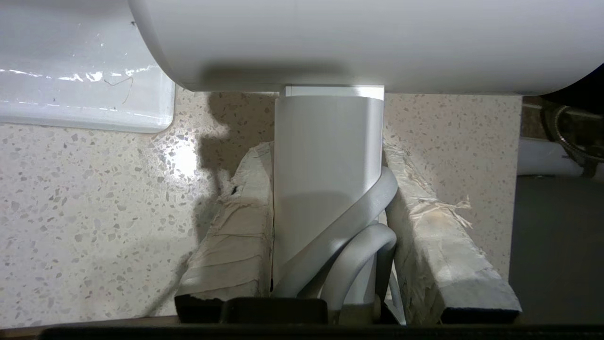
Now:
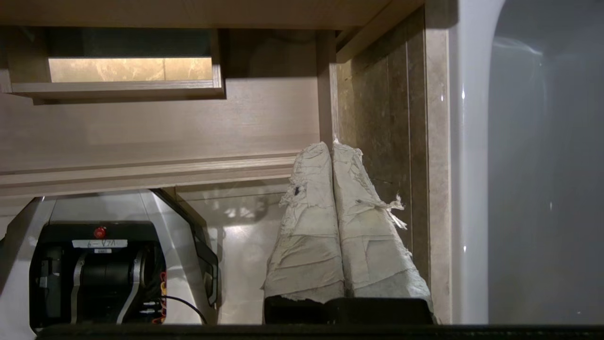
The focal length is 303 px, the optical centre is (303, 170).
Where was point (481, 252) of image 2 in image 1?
out of view
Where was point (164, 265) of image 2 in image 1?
out of view
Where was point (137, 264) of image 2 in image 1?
out of view
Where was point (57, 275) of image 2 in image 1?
out of view
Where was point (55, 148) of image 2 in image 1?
out of view
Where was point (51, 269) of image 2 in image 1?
out of view
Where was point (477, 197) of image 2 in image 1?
out of view
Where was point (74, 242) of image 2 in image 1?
out of view
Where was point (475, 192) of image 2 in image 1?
out of view
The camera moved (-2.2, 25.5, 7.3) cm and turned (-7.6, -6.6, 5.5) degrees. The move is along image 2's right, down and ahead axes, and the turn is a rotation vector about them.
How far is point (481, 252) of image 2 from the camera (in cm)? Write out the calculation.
Same point in image 1: out of view, so can't triangulate
Depth ≈ 50.9 cm
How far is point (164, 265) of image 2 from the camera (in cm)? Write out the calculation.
Same point in image 1: out of view, so can't triangulate
Depth ≈ 76.0 cm
